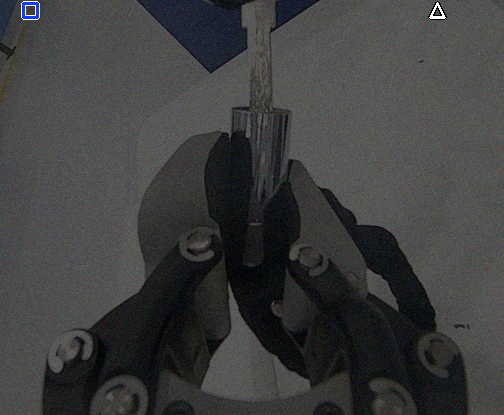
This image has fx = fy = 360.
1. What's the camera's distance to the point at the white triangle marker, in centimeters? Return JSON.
{"estimate_cm": 43.3}
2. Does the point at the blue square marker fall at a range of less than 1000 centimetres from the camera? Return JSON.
{"estimate": true}
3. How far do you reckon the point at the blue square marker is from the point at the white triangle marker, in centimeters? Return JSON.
{"estimate_cm": 526.3}
